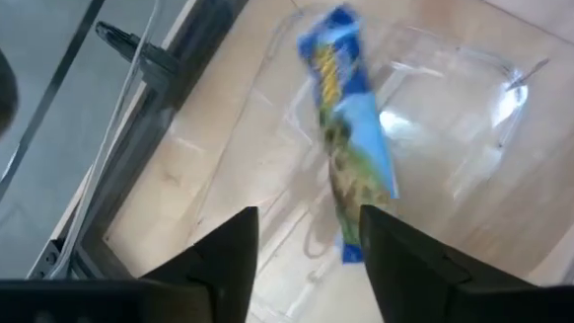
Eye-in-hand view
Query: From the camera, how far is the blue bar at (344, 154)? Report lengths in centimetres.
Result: 16.8 centimetres.
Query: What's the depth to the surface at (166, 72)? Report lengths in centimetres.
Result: 21.8 centimetres.
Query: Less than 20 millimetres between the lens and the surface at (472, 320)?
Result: No.
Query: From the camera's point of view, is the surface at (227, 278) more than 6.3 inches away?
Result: No.
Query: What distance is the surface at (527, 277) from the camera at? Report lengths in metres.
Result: 0.155 metres.
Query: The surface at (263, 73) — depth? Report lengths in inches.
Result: 8.2 inches.
